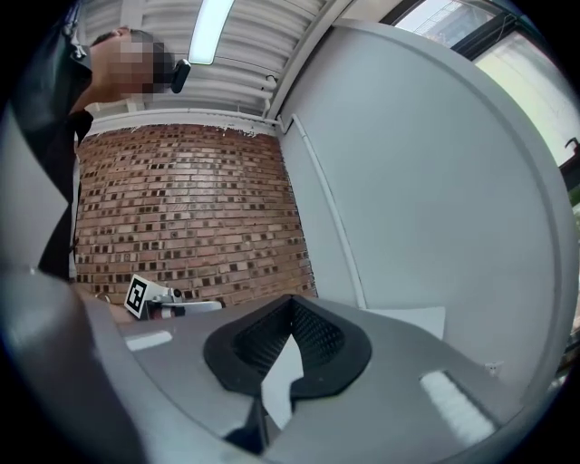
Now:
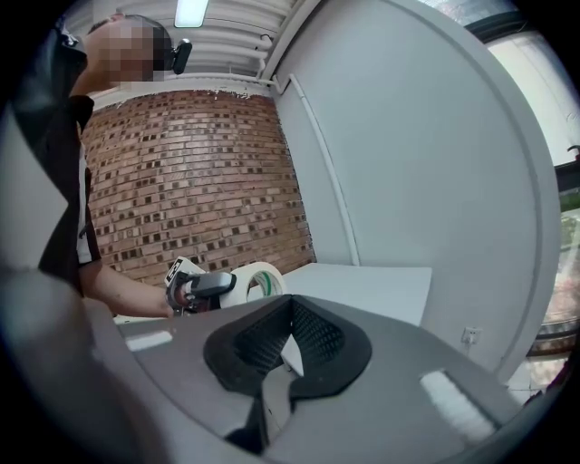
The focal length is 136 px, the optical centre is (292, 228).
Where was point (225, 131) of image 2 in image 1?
[230, 167]
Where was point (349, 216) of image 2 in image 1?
[352, 254]
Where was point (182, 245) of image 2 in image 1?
[177, 277]
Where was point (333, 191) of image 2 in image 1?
[336, 229]
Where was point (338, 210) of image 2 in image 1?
[341, 248]
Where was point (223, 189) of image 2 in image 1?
[224, 224]
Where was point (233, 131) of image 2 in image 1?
[238, 168]
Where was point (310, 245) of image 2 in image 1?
[312, 284]
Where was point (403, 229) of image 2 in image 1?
[412, 267]
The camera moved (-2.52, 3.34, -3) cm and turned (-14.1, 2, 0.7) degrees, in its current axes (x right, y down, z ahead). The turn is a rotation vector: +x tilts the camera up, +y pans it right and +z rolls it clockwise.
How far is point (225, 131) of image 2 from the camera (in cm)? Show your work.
Match in image 1: (230, 167)
Lens distortion: too large to triangulate
Estimated depth ~ 86.8 cm
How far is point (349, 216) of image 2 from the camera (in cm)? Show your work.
Match in image 1: (352, 254)
Lens distortion: small
Without the rotation = (352, 254) rotated by (14.1, -2, -0.7) degrees = (346, 219)
Disparity in x = 346 - 349 = -3 px, too small to triangulate
Estimated depth ~ 76.4 cm
